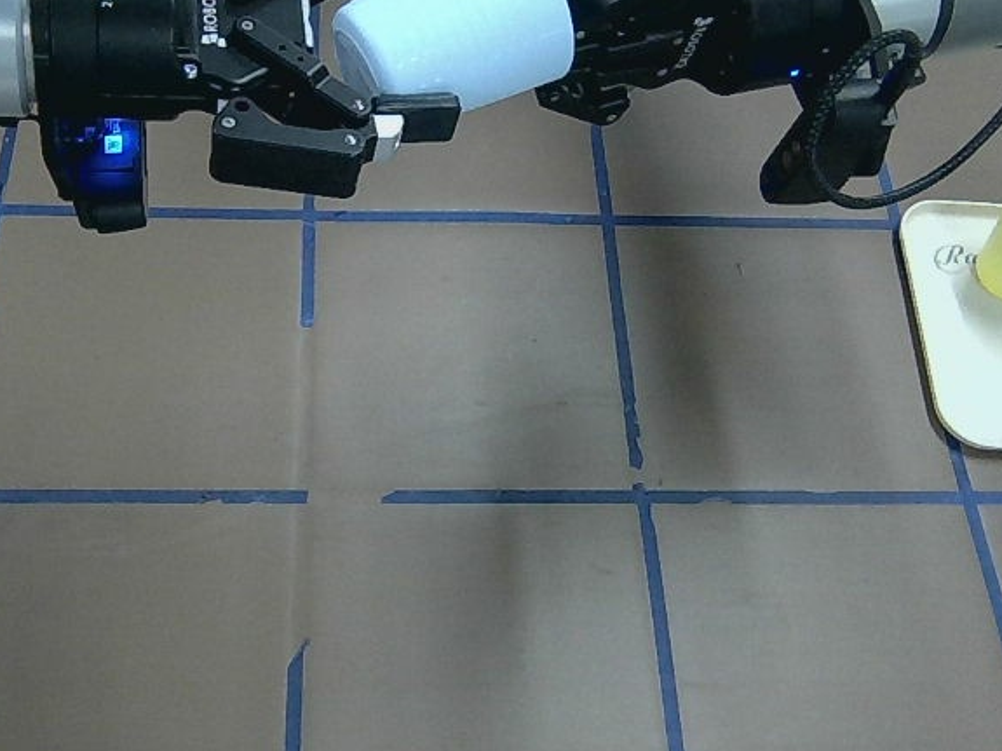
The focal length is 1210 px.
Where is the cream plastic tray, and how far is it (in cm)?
(1001, 377), 91.8 cm
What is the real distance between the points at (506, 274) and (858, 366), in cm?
27.6
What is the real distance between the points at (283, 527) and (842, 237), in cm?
50.8
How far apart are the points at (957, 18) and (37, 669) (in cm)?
65.6
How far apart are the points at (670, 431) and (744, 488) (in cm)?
6.7
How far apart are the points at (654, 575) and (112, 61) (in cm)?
53.7
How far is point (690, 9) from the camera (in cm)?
55.0
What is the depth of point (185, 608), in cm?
80.6
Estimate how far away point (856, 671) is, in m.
0.81
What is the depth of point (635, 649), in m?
0.81
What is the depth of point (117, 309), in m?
0.92
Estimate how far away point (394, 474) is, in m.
0.86
